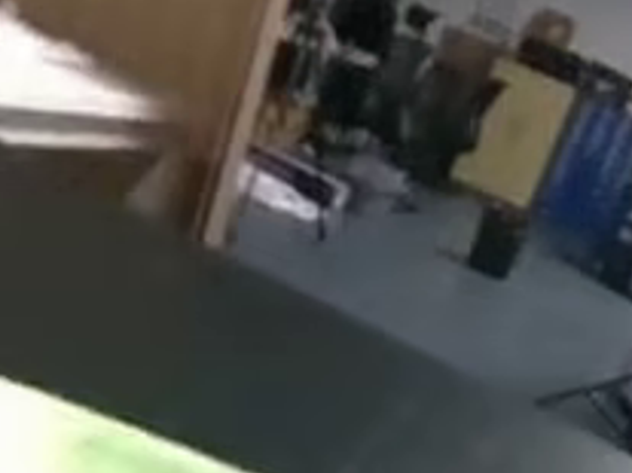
Which one is more distant from the lens: the spot at pixel x=99, y=260 or the spot at pixel x=566, y=300?
Answer: The spot at pixel x=566, y=300
Which is the more distant of the spot at pixel x=148, y=25 and the spot at pixel x=508, y=428?
Answer: The spot at pixel x=148, y=25
ok so the spot at pixel x=187, y=83 and the spot at pixel x=572, y=86, which one is further away from the camera in this shot
Answer: The spot at pixel x=572, y=86
From the camera, how far is the spot at pixel x=71, y=321, in m?
Answer: 0.47 m
how far away is the spot at pixel x=99, y=260 from the spot at pixel x=71, y=321
(in m)
Answer: 0.10 m
From the spot at pixel x=572, y=86, how far is the spot at pixel x=187, y=83, in m?
Answer: 6.79 m
